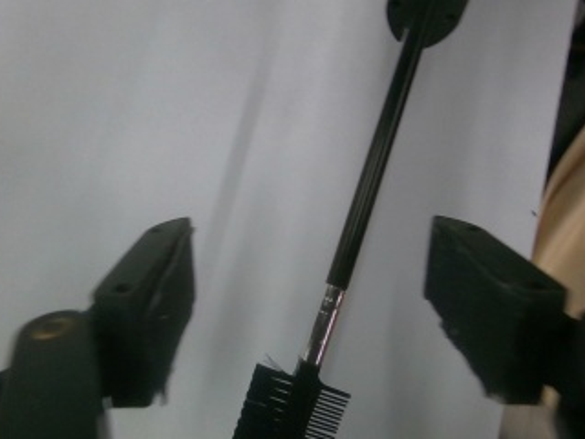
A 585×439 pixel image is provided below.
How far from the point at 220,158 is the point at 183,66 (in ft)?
0.151

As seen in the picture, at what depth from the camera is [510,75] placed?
19.9cm

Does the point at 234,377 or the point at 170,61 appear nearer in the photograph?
the point at 234,377

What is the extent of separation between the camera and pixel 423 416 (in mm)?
162

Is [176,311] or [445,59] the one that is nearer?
[176,311]

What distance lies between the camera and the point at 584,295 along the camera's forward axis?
22.0 centimetres

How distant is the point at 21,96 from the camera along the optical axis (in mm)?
162

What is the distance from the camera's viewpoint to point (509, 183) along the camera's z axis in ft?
0.613

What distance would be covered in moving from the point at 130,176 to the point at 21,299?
6.3 cm

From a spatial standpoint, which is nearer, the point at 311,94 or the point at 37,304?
the point at 37,304

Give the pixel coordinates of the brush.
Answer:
(361, 211)

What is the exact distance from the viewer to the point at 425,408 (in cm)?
16.3

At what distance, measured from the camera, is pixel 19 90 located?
0.162 m

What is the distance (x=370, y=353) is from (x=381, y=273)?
33mm

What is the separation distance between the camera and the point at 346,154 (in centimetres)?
17.8

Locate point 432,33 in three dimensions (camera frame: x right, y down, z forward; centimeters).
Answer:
(4.4, -5.8, 12.6)

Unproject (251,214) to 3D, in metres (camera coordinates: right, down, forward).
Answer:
(-0.018, -0.002, 0.167)

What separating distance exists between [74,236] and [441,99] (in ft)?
0.572
